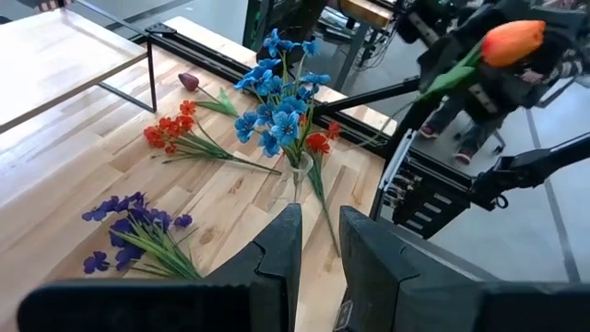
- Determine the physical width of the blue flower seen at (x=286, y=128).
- 2.8 cm
